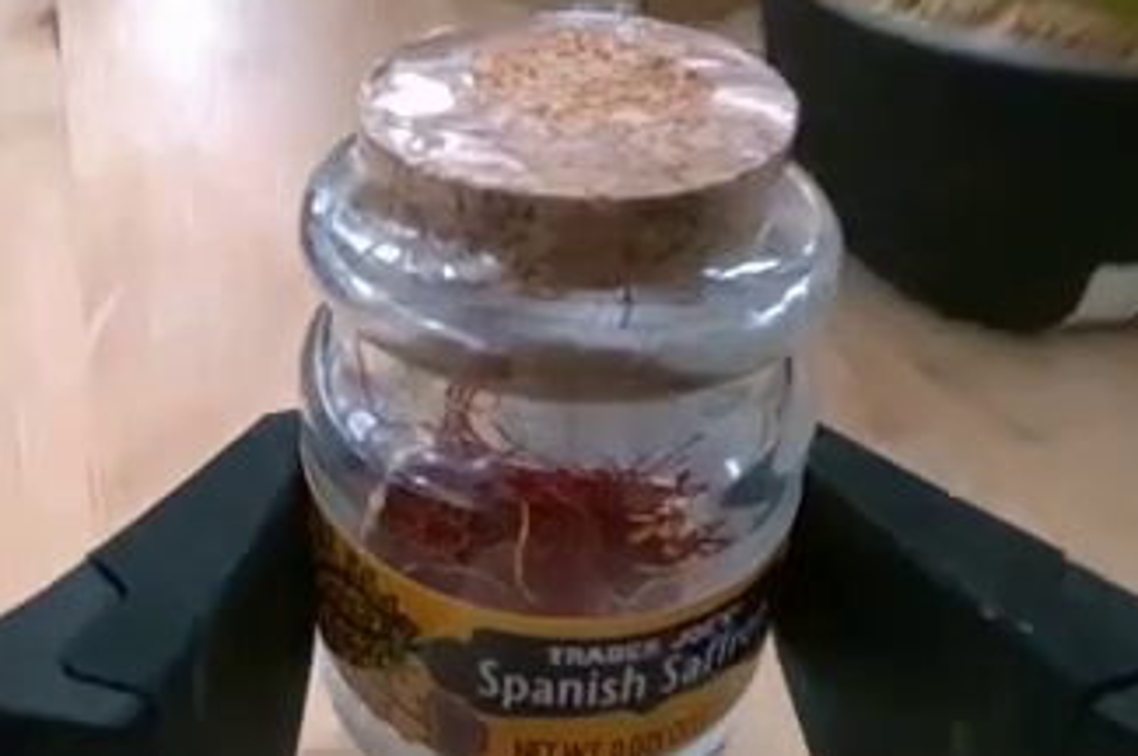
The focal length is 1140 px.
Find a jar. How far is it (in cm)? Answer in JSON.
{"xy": [572, 239], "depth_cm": 6.8}
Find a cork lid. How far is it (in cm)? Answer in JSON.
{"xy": [579, 134], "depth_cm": 7.3}
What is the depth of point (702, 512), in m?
0.077
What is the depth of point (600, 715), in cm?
8.2
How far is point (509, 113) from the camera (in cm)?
7.6
